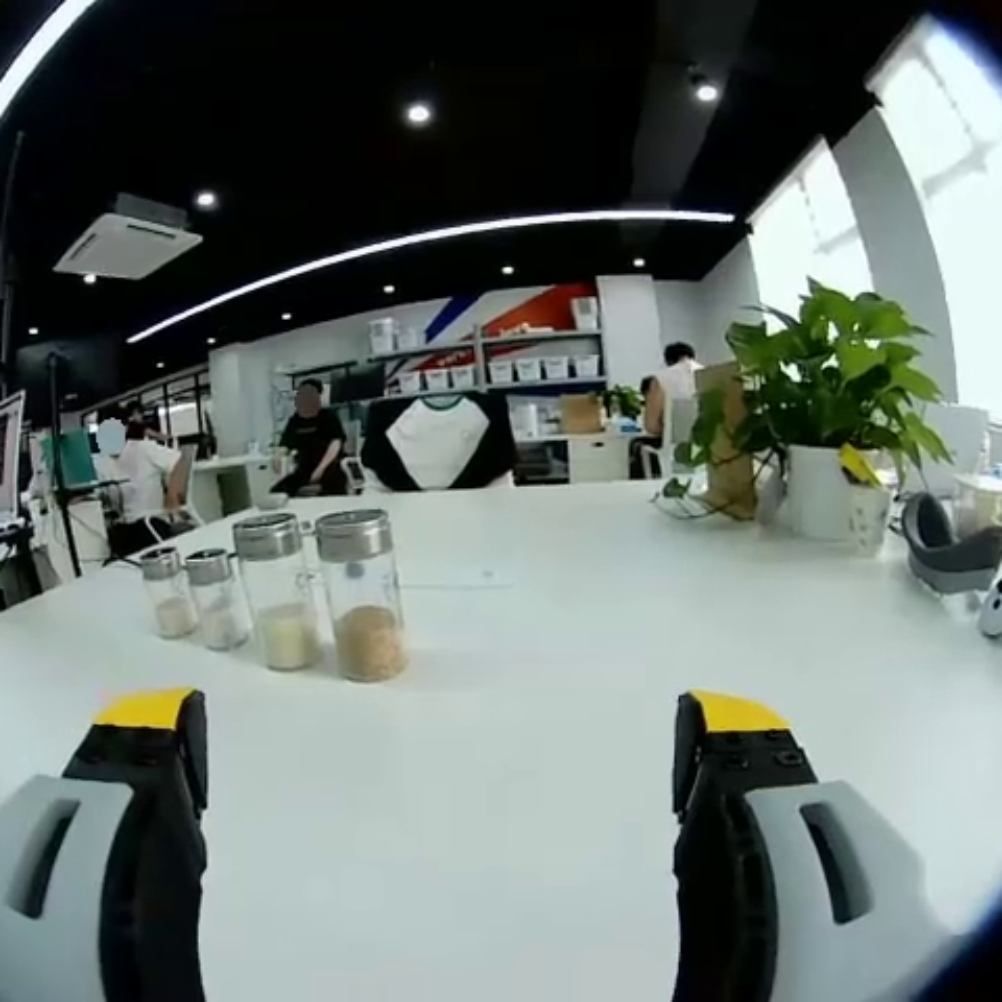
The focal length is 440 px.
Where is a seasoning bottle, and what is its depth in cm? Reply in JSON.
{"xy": [353, 541], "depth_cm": 28.7}
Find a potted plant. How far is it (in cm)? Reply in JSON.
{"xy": [804, 406], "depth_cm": 43.1}
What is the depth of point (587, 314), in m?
4.562
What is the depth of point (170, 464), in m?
2.140
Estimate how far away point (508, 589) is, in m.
0.460
